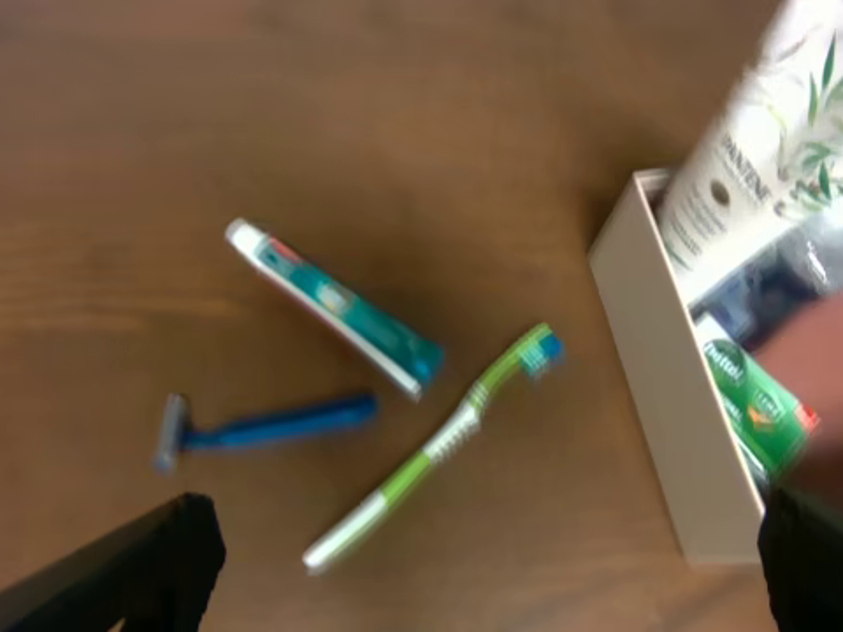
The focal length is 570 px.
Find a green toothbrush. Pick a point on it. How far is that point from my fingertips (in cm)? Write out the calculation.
Where the fingertips would meet: pixel (470, 519), depth ≈ 9.5 cm
Green toothbrush: pixel (536, 350), depth ≈ 34.4 cm
Forward = object depth - fingertip depth = 34.4 - 9.5 = 24.9 cm
Right of the fingertips ≈ 3.7 cm
Down from the fingertips ≈ -1.4 cm
Straight-line distance = √(forward² + right² + down²) = √(24.9² + 3.7² + (-1.4)²) = 25.2 cm
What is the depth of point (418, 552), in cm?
30.1
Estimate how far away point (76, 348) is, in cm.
32.4
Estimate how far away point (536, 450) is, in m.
0.328
